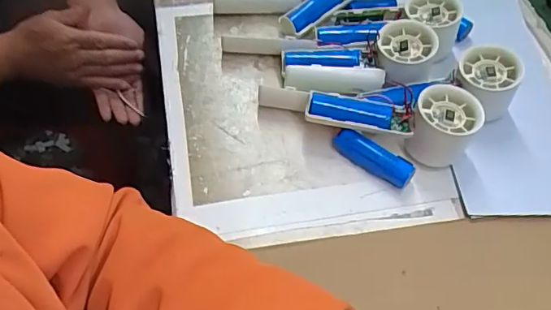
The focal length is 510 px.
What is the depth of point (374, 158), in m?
0.45
